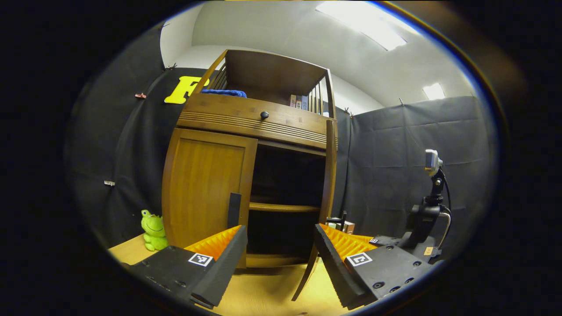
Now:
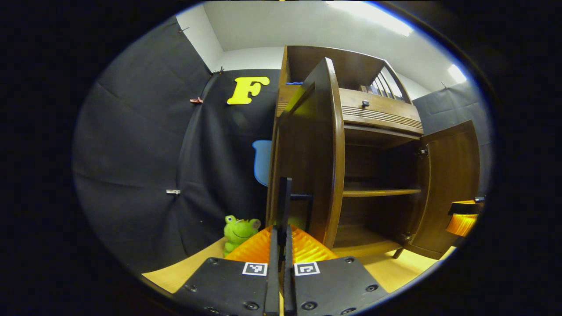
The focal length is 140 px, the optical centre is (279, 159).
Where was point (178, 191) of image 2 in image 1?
[113, 183]
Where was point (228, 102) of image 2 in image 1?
[165, 100]
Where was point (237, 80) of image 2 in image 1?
[181, 78]
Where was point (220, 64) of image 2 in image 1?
[177, 60]
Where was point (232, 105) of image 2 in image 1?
[167, 104]
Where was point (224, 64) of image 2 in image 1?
[179, 60]
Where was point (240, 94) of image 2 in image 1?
[178, 93]
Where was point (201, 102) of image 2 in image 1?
[144, 98]
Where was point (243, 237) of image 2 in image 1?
[156, 230]
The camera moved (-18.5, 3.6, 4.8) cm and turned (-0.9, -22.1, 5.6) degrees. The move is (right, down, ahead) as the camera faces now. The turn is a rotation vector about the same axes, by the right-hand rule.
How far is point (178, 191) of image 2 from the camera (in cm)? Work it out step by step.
In image 1: (113, 183)
Lens distortion: too large to triangulate
Estimated depth: about 68.5 cm
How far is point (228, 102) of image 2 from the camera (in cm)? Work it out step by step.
In image 1: (165, 100)
Lens distortion: too large to triangulate
Estimated depth: about 91.2 cm
